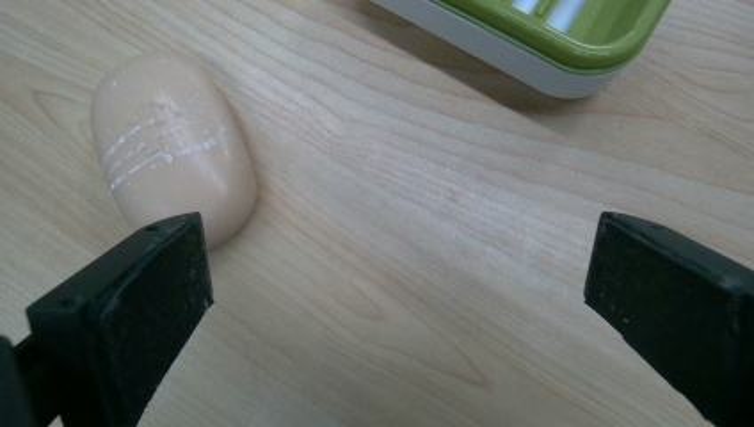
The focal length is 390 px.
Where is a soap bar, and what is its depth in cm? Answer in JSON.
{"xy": [173, 161], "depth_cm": 14.8}
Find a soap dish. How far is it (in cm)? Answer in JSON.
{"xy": [550, 34], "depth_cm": 13.8}
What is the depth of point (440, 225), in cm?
16.1
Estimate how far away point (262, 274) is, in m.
0.163
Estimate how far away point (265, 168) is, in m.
0.172
